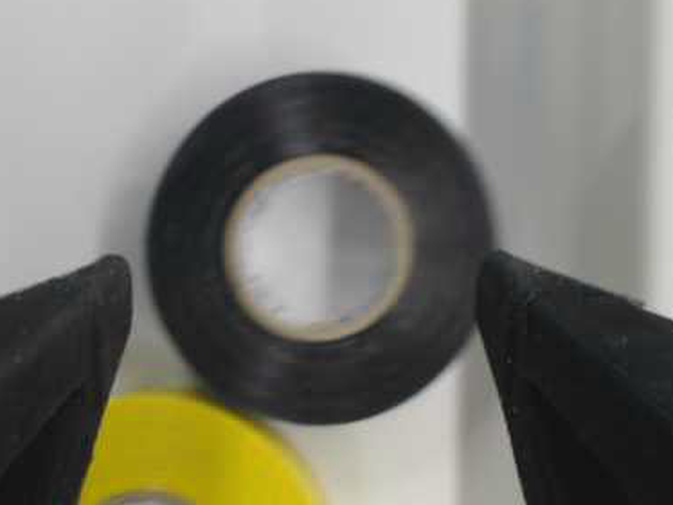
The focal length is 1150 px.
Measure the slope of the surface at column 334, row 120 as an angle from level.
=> around 3°
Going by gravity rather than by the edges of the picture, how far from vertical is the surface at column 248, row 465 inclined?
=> around 89°
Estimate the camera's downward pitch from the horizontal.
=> around 87°
